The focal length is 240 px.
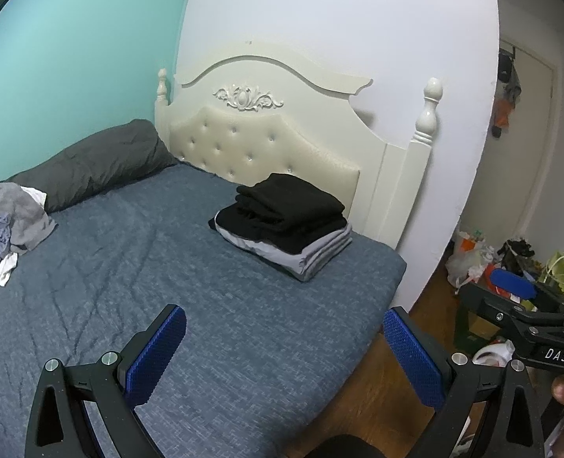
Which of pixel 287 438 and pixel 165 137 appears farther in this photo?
pixel 165 137

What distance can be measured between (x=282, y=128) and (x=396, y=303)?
0.85 metres

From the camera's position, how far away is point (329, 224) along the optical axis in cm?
63.7

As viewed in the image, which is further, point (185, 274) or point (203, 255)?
point (203, 255)

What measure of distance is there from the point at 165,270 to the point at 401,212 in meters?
0.72

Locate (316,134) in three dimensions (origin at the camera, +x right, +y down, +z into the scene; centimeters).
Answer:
(11.7, -32.5, 78.4)

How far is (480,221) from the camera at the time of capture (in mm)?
1463

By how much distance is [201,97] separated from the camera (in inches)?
39.49

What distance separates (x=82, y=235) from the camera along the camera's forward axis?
2.124ft

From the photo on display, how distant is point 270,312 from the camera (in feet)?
1.68

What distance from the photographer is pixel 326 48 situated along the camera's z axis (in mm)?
706

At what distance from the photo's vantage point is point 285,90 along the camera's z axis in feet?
2.53

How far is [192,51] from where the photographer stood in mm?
1056

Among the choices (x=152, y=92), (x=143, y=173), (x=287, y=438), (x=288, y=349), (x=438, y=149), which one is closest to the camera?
(x=287, y=438)

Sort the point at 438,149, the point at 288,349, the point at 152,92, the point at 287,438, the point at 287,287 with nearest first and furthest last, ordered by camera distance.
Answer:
the point at 287,438
the point at 288,349
the point at 287,287
the point at 438,149
the point at 152,92

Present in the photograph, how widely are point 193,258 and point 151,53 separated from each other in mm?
1277

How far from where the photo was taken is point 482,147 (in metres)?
0.55

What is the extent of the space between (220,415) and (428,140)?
0.82 meters

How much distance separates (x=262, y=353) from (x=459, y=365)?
0.42 meters

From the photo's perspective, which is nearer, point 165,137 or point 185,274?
point 185,274

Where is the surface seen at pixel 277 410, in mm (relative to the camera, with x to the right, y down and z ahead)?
(-7, 301, 321)

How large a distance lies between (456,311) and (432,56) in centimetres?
141.0

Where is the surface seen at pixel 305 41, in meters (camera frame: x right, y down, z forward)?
(0.089, -0.731, 0.733)
